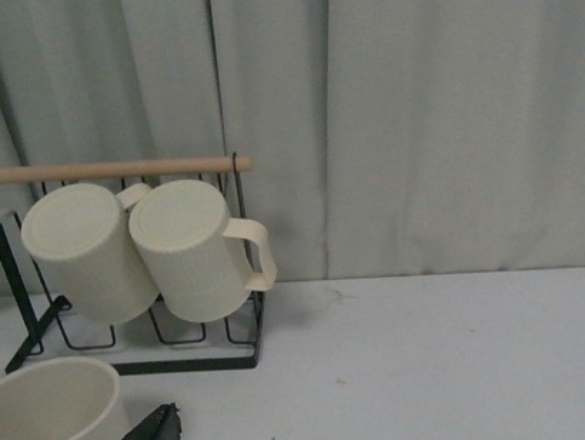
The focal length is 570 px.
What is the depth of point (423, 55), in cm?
50.2
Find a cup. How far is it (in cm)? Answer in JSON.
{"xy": [186, 233], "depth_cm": 42.0}
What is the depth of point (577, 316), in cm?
57.6
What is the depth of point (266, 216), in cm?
58.5
